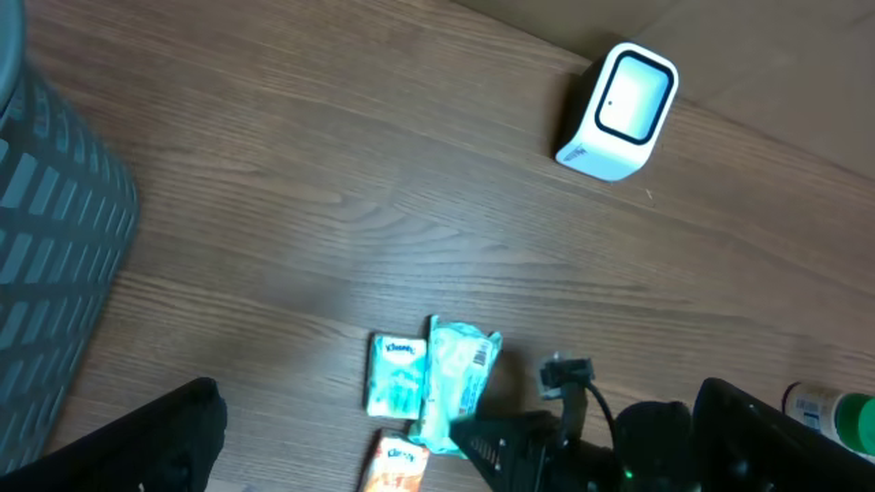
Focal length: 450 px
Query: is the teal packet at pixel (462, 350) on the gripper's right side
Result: Yep
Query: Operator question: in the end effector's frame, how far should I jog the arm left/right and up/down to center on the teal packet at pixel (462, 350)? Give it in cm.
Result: The sideways and vertical offset from the gripper's axis to the teal packet at pixel (462, 350) is 2.3 centimetres right and 21.6 centimetres down.
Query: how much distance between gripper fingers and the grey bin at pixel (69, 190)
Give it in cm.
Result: The Euclidean distance from the gripper fingertips to the grey bin at pixel (69, 190) is 28.0 centimetres.
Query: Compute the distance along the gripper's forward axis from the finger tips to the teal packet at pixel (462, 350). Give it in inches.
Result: Depth-wise, along the approach, the teal packet at pixel (462, 350) lies in front of the fingers by 11.1 inches.
